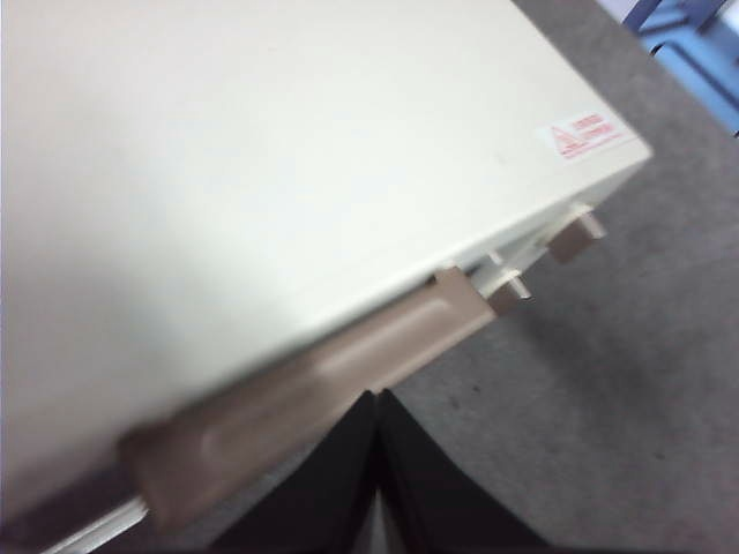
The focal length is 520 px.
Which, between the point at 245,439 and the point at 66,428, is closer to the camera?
the point at 66,428

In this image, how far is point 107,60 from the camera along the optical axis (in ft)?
0.63

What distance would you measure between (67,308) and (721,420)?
1.771 ft

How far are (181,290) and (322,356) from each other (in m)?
0.05

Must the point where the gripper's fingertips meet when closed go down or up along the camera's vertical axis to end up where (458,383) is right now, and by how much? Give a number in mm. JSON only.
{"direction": "down", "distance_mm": 54}

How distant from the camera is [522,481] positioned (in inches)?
15.27

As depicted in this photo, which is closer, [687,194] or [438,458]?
[438,458]

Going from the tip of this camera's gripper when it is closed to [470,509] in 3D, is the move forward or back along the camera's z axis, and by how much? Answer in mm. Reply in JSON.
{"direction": "back", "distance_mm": 51}

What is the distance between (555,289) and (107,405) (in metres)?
0.44

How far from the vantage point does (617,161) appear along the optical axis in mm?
264

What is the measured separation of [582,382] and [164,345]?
1.290 feet

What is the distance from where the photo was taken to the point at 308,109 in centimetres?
21.3

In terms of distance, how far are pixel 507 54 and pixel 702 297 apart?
425 millimetres

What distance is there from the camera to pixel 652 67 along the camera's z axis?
83.1 centimetres

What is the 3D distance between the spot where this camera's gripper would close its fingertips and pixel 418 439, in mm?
30

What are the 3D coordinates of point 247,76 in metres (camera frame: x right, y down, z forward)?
(-0.052, -0.081, 0.211)

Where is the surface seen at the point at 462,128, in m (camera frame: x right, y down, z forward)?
(0.038, -0.067, 0.237)

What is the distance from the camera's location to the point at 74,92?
180 millimetres

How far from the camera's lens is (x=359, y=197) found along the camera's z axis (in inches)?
7.77

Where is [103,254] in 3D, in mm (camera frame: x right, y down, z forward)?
(-81, -7, 155)

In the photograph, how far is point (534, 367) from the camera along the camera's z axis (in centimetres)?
44.5

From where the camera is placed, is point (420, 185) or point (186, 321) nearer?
point (186, 321)

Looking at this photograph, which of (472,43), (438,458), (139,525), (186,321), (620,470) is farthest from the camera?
(620,470)

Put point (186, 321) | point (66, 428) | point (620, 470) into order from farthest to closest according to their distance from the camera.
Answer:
point (620, 470)
point (186, 321)
point (66, 428)

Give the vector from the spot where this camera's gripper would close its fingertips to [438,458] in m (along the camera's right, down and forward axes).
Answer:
(0.009, 0.000, -0.037)

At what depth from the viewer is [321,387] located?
171 millimetres
